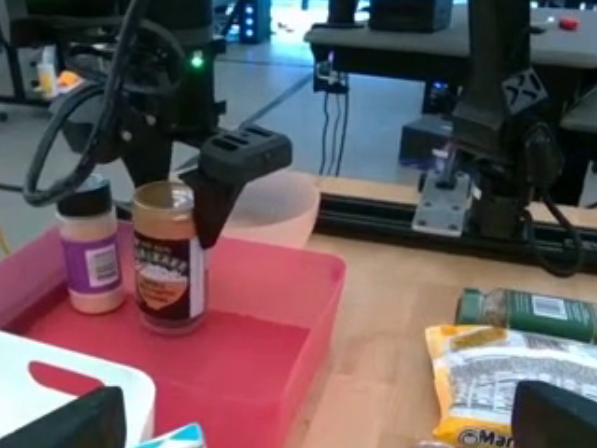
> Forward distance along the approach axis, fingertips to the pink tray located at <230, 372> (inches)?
12.3 in.
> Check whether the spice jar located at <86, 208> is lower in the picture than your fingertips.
No.
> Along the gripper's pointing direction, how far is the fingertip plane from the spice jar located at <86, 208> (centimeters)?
37.2 cm.
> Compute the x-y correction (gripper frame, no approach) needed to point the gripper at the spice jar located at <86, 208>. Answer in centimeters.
Left 14.6 cm, down 4.1 cm.
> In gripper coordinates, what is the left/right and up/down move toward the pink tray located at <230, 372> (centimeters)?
Left 3.3 cm, down 15.3 cm.
